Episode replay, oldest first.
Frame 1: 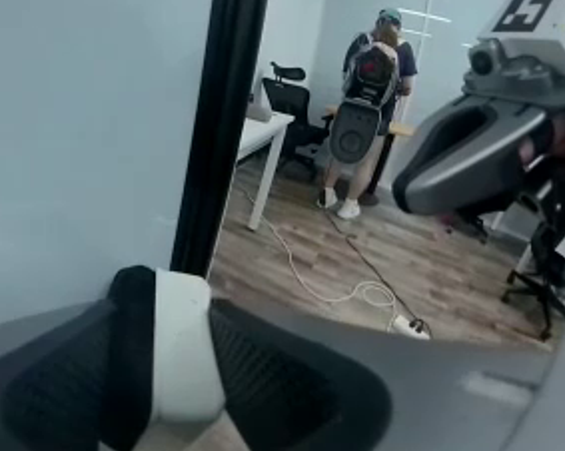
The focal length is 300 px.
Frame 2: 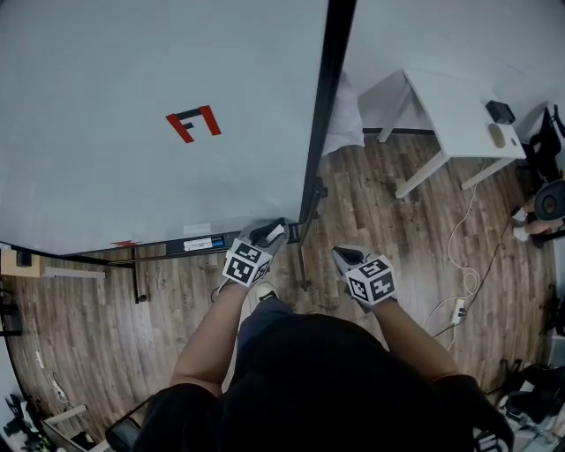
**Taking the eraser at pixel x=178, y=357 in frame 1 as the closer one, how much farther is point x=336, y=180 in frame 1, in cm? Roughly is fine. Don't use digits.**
Two hundred fifty-seven centimetres

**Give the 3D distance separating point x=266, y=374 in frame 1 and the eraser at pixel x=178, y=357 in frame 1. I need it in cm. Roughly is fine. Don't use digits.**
Three centimetres

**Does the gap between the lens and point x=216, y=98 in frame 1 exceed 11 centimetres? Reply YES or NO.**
YES

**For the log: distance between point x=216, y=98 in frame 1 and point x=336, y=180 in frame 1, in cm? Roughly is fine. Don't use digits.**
Two hundred fifty-nine centimetres

